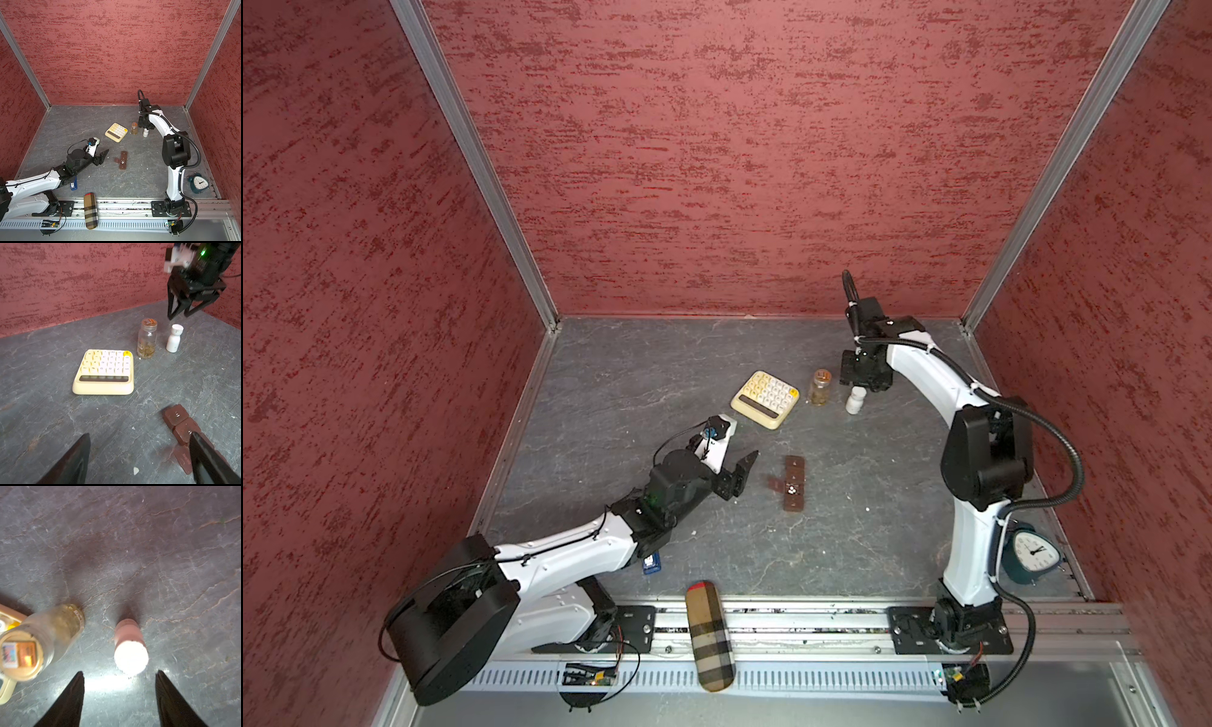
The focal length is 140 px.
1. Along the approach direction, how far must the gripper still advance to reach the box at 182,424? Tell me briefly.
10.5 centimeters ahead.
2. Sideways distance, fingertips to the box at 182,424? Tell me briefly.
7.6 centimeters right.
